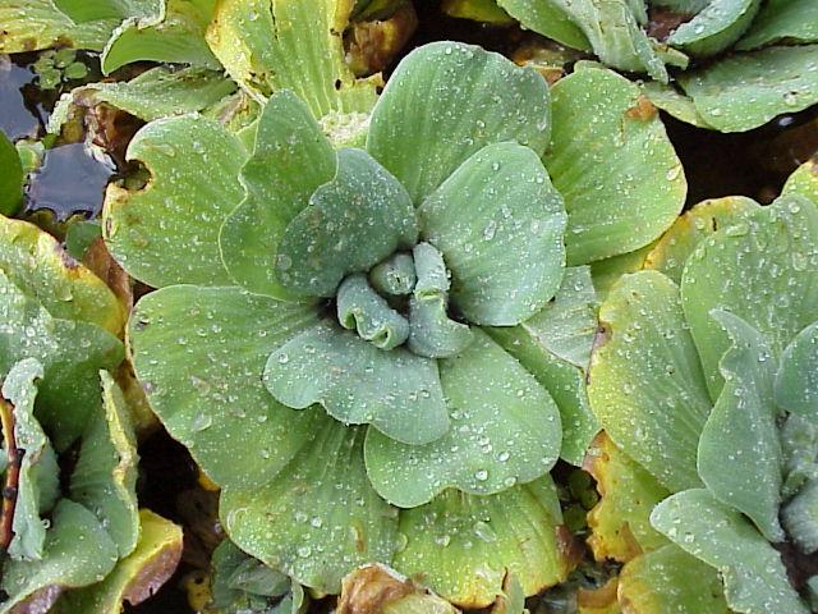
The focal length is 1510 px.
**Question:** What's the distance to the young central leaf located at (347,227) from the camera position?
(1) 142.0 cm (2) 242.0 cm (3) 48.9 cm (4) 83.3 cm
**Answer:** (3) 48.9 cm

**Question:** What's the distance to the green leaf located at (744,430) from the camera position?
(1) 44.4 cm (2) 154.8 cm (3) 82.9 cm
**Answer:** (1) 44.4 cm

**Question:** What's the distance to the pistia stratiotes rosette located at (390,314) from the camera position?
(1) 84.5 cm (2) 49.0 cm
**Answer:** (2) 49.0 cm

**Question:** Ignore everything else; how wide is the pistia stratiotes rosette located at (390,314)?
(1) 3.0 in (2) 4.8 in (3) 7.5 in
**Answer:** (3) 7.5 in

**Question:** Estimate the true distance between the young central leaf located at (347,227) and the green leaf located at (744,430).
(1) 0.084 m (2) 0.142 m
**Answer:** (2) 0.142 m

